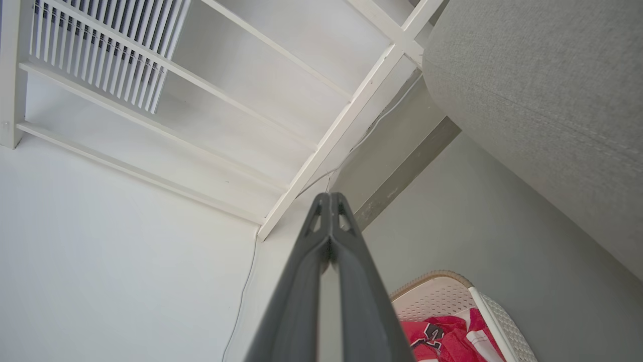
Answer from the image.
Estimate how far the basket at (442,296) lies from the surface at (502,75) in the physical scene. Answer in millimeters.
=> approximately 369 millimeters
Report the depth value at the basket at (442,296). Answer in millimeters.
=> approximately 427 millimeters
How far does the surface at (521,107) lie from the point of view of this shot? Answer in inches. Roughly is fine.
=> approximately 8 inches
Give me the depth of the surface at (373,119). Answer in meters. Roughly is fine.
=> approximately 0.97 meters
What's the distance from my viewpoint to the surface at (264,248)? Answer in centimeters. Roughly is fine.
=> approximately 102 centimeters
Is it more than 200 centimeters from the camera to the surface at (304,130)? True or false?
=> false
